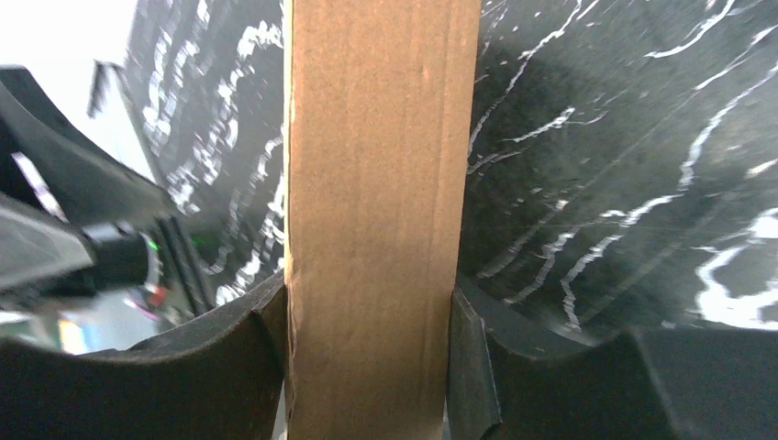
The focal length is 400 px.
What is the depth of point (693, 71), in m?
0.138
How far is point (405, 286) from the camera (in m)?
0.108
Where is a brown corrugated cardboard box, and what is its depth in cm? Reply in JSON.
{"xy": [382, 52], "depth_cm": 9.7}
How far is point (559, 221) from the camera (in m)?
0.171
